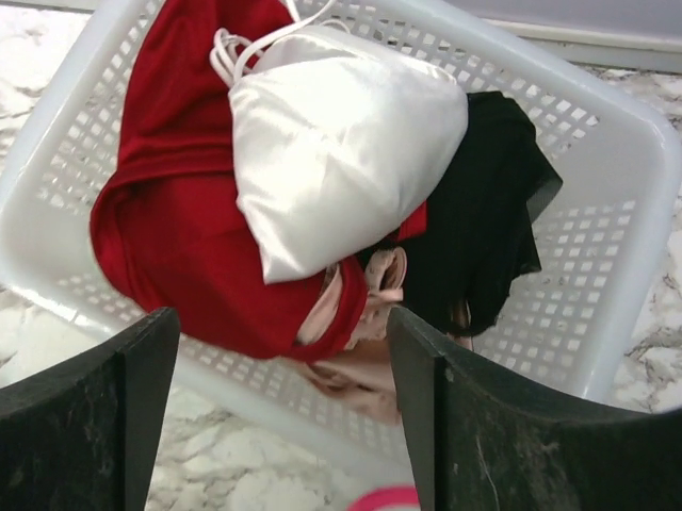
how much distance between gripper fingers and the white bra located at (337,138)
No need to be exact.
roughly 11 centimetres
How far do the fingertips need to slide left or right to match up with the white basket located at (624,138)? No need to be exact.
right by 21 centimetres
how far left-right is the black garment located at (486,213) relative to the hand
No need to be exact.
right by 11 centimetres
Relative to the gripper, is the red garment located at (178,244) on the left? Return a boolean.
true
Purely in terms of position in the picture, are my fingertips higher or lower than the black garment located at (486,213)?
lower
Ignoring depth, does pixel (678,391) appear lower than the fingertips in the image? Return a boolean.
true
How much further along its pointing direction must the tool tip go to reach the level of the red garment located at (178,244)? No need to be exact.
roughly 8 centimetres
